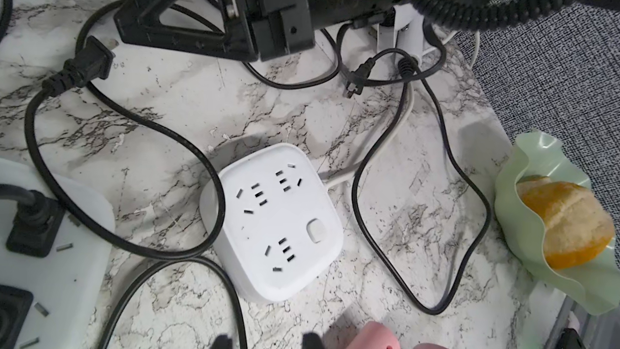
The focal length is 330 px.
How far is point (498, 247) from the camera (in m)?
0.421
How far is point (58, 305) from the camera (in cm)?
15.9
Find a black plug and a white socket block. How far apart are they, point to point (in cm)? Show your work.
Black plug: pixel (90, 63), depth ~ 21.4 cm
White socket block: pixel (279, 242), depth ~ 23.2 cm
Difference in the image plane ~ 16.5 cm
Depth difference = 23.2 - 21.4 = 1.8 cm
Straight-line distance = sqrt(difference in the image plane**2 + depth difference**2) = sqrt(16.5**2 + 1.8**2) = 16.6 cm
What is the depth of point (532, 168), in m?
0.464
